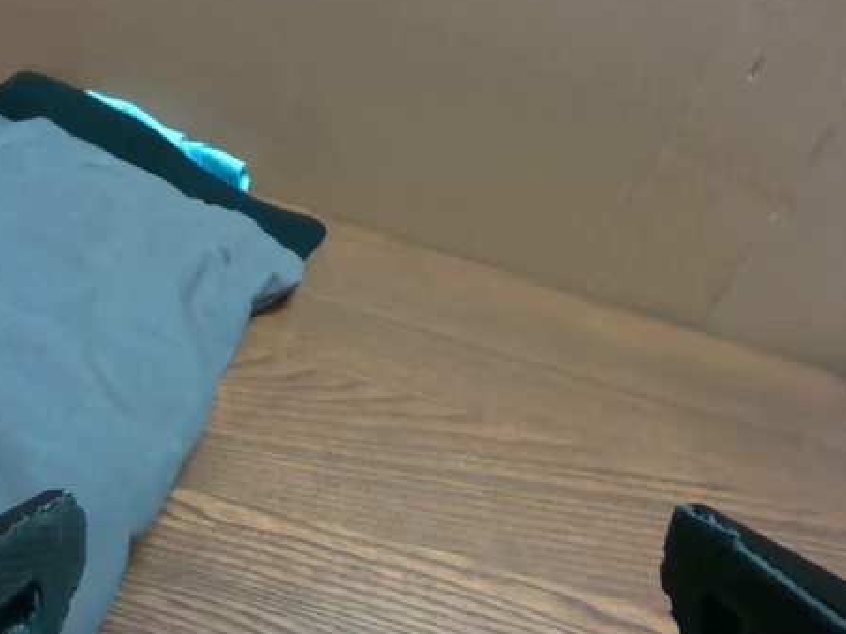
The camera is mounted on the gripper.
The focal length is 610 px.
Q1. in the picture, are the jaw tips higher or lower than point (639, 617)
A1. Higher.

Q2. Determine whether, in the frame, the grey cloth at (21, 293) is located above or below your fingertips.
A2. Above.

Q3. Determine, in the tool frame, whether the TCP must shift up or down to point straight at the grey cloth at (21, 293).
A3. Down.

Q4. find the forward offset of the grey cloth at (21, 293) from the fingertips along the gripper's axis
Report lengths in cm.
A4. About 20.1 centimetres.

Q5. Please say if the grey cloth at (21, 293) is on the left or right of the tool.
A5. Left.

